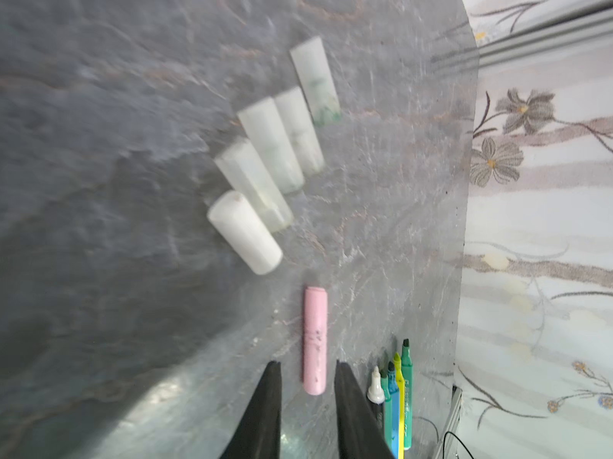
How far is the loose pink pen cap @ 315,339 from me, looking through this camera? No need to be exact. 6 in.
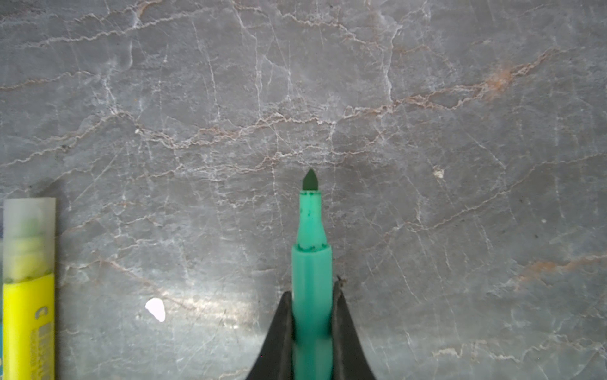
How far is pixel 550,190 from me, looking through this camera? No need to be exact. 5 in.
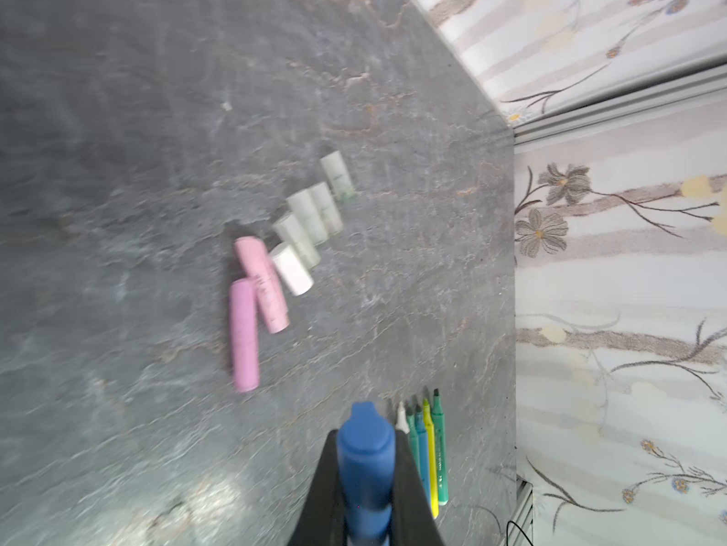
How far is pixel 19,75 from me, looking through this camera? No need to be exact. 5 in.
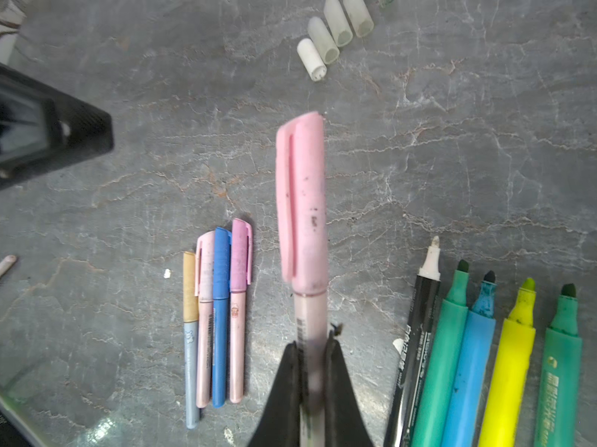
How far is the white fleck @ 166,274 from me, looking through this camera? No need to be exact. 10 in.
